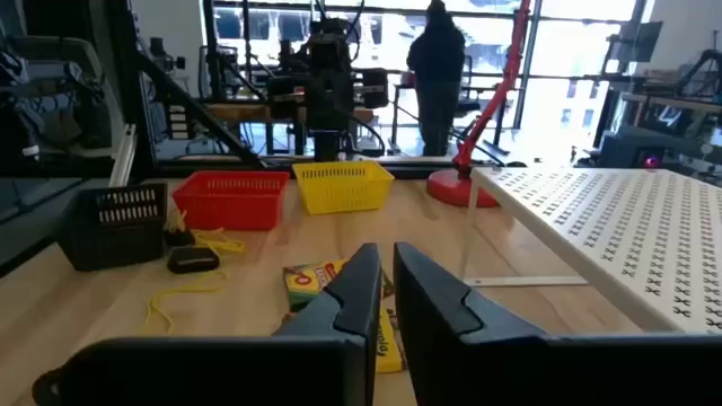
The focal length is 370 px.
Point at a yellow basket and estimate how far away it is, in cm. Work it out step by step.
Pixel: (344, 186)
Opposite edges: (300, 189), (389, 186)
Span in pixels = √((389 − 300)² + (189 − 186)²) = 89 px
Physical span ≈ 14.4 cm
Distance from the camera = focal length × physical span / span in pixels = 370 × 14.4 / 89 = 59.9 cm
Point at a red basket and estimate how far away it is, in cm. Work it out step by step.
Pixel: (231, 201)
Opposite edges: (175, 200), (281, 200)
Span in pixels = 281 − 175 = 106 px
Physical span ≈ 14.2 cm
Distance from the camera = focal length × physical span / span in pixels = 370 × 14.2 / 106 = 49.6 cm
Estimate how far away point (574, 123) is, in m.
3.561
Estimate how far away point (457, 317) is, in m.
0.065
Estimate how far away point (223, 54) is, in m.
1.855
